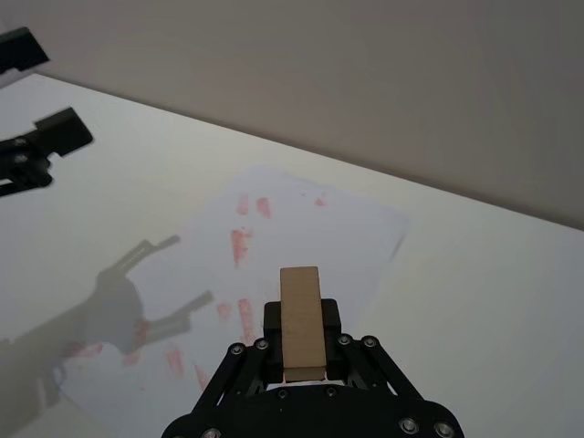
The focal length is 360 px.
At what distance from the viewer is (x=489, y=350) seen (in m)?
0.290

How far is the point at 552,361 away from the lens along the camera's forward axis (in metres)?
0.281

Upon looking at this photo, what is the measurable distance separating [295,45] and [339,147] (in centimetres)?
13.5

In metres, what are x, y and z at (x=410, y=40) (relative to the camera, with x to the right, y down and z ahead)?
(0.114, -0.175, 0.349)

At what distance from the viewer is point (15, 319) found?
33.3cm

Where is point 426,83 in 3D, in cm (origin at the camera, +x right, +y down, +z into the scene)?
(13.6, -13.9, 36.5)

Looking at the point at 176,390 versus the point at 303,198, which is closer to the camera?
the point at 176,390

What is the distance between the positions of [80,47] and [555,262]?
0.723m

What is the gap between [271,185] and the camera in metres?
0.421

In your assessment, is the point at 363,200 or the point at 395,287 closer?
the point at 395,287

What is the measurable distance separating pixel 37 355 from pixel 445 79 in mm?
456

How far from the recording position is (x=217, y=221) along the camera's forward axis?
0.391 m

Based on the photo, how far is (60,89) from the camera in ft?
1.931

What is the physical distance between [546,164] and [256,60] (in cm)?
34.7

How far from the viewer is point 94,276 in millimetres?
359

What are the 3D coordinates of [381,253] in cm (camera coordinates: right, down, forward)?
(8.6, 3.4, 35.2)

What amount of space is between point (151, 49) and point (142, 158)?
178 mm

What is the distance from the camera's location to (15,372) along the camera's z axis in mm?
300

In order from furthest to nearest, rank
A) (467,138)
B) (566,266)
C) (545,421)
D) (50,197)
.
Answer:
(50,197) > (467,138) > (566,266) > (545,421)

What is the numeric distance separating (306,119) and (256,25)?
126 millimetres

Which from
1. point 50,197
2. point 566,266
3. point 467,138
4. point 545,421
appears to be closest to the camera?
point 545,421

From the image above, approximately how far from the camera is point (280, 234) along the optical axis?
37.5 centimetres

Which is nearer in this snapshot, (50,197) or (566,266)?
(566,266)
